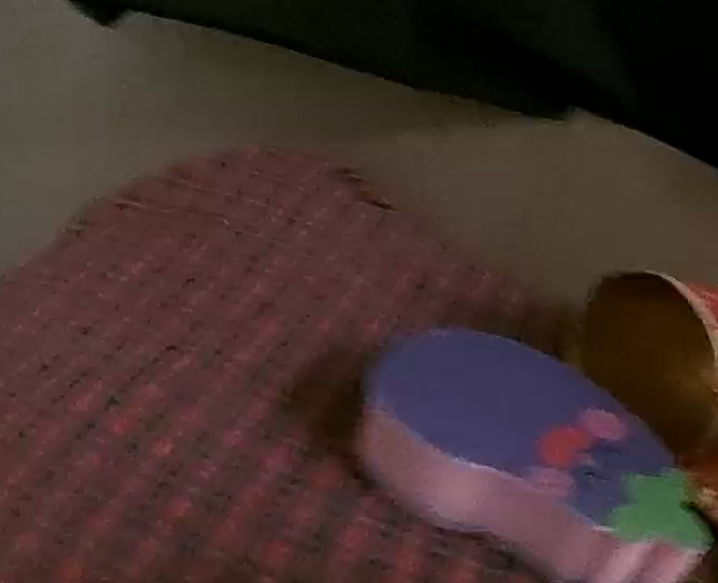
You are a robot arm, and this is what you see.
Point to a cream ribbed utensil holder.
No cream ribbed utensil holder visible
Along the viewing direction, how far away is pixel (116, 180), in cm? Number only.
41.0
